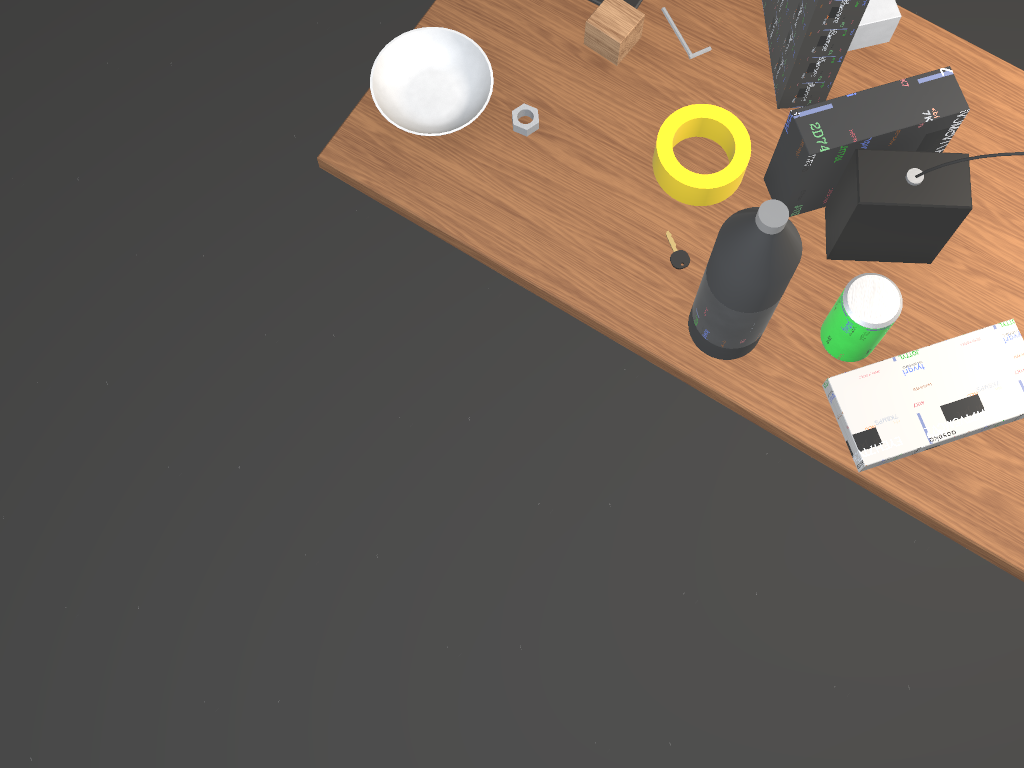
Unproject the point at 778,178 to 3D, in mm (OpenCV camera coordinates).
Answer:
(317, -244, 1627)

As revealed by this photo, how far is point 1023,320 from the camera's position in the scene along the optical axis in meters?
1.628

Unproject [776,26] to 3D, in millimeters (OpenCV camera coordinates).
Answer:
(327, -442, 1690)

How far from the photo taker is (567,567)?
2187 mm

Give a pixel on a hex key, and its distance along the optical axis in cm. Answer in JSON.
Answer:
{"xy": [681, 38], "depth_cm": 173.8}

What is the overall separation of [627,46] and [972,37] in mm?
1058

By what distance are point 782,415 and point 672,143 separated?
14.19 inches

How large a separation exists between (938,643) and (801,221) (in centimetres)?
84.0

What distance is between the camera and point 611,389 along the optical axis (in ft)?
7.478

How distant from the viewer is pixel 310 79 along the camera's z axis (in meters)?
2.457

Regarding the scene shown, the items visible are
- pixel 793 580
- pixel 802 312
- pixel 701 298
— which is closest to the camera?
pixel 701 298

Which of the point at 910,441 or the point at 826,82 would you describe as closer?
the point at 910,441

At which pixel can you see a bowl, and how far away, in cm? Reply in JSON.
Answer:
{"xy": [431, 81], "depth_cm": 171.9}

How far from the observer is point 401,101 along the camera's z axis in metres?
1.710

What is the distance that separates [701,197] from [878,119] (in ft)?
0.760

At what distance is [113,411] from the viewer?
2.265 metres

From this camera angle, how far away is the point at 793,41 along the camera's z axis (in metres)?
1.609

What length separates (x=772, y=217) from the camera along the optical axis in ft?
4.354

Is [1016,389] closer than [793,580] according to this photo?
Yes
